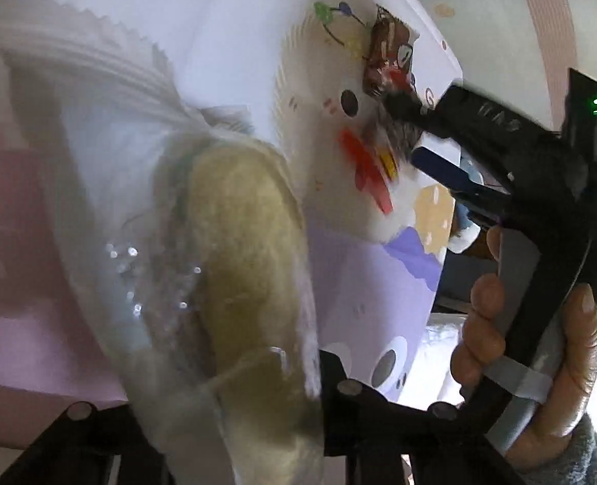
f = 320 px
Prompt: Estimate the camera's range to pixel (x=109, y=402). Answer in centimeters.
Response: About 10.6 centimeters

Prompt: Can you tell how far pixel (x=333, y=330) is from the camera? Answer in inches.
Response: About 7.9 inches

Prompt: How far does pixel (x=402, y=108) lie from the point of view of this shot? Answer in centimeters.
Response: About 17.0 centimeters

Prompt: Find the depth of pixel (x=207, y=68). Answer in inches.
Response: About 4.5 inches

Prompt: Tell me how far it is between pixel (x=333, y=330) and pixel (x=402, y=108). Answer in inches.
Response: About 5.7 inches

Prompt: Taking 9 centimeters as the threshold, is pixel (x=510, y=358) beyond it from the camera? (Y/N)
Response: Y

